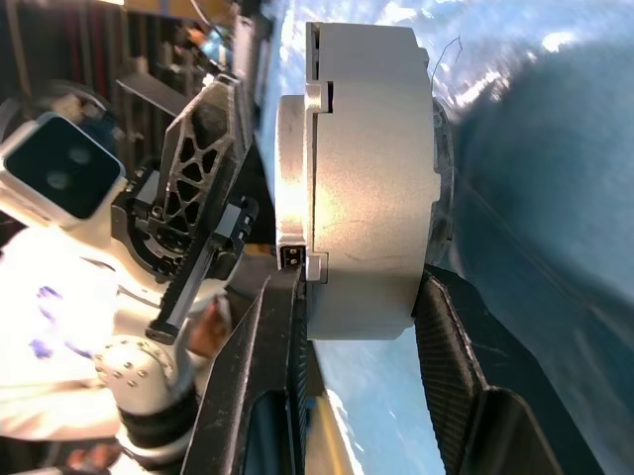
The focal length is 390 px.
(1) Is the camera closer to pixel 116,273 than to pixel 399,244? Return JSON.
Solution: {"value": false}
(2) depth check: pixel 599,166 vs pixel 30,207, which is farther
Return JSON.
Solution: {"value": "pixel 30,207"}
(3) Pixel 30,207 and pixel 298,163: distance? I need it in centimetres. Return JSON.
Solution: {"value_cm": 13.4}
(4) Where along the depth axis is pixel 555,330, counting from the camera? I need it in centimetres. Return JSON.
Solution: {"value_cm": 9.4}
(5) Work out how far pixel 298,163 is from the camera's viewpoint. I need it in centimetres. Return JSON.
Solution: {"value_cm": 9.4}
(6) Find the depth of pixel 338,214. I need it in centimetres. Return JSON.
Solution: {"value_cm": 8.2}
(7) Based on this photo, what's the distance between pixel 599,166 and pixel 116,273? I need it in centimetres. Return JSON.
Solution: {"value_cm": 19.9}
